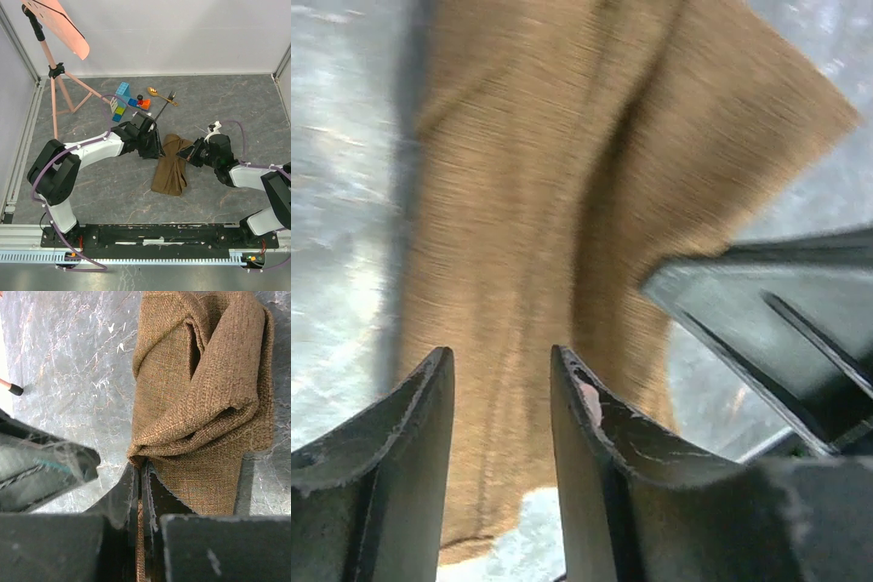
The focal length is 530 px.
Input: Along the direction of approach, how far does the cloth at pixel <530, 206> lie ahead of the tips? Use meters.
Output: 0.064 m.
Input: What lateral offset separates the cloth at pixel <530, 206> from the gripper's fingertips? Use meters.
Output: Right: 0.011 m.
